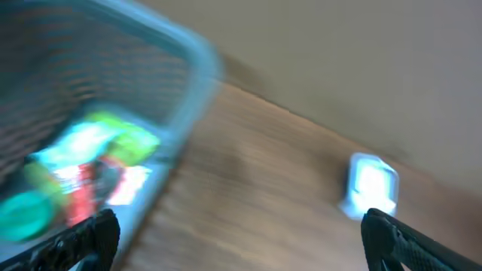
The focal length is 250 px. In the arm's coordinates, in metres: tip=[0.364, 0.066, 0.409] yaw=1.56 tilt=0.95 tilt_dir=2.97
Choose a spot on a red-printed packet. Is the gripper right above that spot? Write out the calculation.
Red-printed packet: at (89, 184)
Spot straight below the gripper: (190, 252)
Gap right in the picture ~ -0.187 m
Gap up in the picture ~ 0.102 m
Picture right, in the arm's axes = (cos(yaw), sin(yaw)) = (cos(1.56), sin(1.56)) = (0.011, 1.000)
Picture up, in the arm's axes = (-sin(yaw), cos(yaw)) = (-1.000, 0.011)
Move = gap right * picture right + gap up * picture up = -0.187 * (0.011, 1.000) + 0.102 * (-1.000, 0.011) = (-0.104, -0.186) m
New position = tip + move = (0.364, 0.066) + (-0.104, -0.186) = (0.260, -0.120) m
Length of the move = sqrt((-0.104)**2 + (-0.186)**2) = 0.213 m
Lined up (within 0.02 m)? 0.213 >= 0.02, so no
